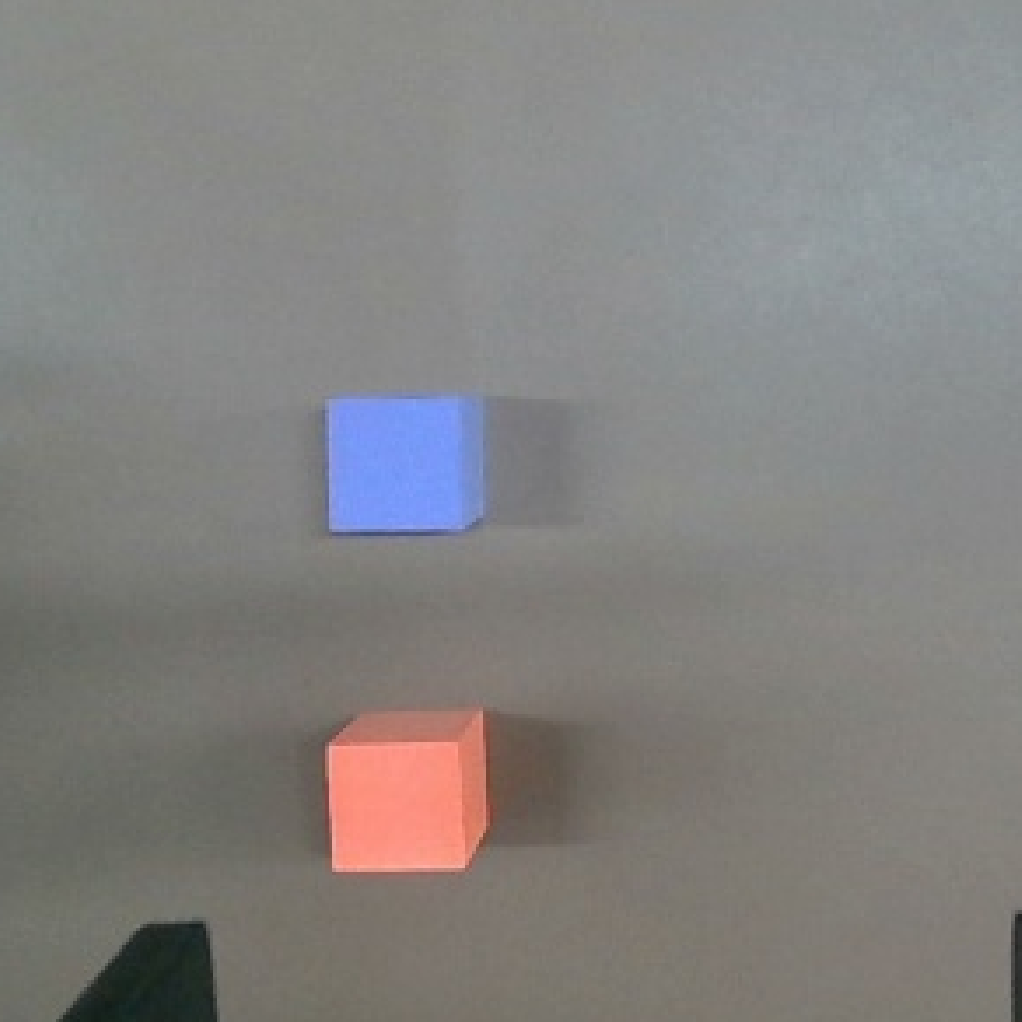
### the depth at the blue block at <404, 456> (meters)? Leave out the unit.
0.605

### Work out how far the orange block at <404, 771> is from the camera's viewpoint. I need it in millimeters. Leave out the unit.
618

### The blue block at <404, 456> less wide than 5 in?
Yep

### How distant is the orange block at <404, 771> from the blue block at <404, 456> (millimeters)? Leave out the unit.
145

